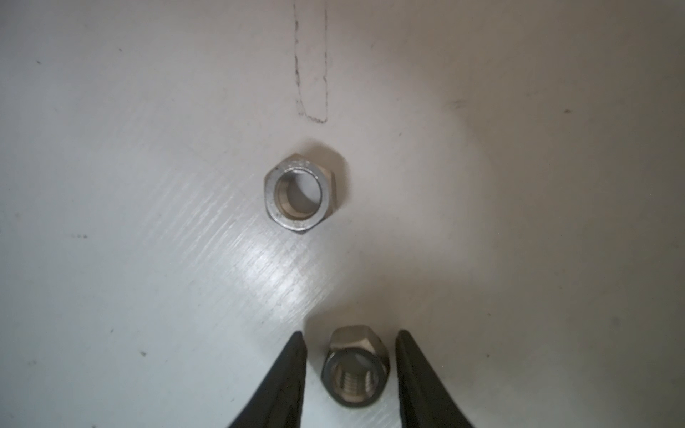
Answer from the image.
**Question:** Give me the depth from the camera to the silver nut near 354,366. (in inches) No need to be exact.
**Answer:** 4 inches.

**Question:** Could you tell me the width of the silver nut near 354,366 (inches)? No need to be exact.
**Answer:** 1 inch.

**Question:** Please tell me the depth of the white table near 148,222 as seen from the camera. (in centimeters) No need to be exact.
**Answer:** 10 centimeters.

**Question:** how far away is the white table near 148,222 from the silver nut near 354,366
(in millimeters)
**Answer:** 98 millimeters.

